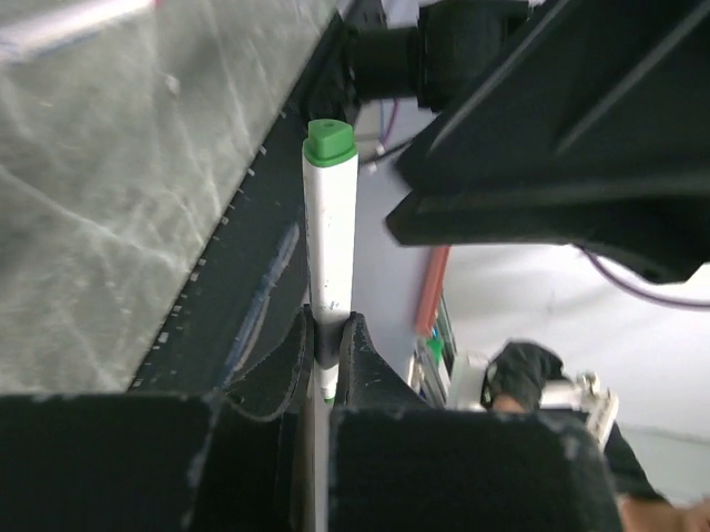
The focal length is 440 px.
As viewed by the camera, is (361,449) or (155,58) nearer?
(361,449)

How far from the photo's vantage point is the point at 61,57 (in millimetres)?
173

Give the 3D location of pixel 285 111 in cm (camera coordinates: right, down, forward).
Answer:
(-5.0, -11.6, 32.0)

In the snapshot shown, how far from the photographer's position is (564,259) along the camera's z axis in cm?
129.8

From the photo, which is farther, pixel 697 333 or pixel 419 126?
pixel 697 333

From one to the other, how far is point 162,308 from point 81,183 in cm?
7.6

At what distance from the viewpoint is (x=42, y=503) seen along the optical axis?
0.03 meters

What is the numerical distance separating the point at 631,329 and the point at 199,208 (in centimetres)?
150.9

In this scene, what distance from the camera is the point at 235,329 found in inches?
11.31

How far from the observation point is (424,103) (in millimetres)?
369

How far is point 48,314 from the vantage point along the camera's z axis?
17.8cm

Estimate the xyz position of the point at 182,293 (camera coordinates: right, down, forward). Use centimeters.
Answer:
(-9.7, 1.4, 24.5)

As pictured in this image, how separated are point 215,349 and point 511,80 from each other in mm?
233

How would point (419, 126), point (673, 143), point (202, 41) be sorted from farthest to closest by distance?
1. point (419, 126)
2. point (202, 41)
3. point (673, 143)

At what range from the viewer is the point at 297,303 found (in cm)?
35.3

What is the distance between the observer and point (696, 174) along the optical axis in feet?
0.29

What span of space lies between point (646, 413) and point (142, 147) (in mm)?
1898

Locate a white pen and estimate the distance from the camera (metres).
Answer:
[331,239], 0.108 metres
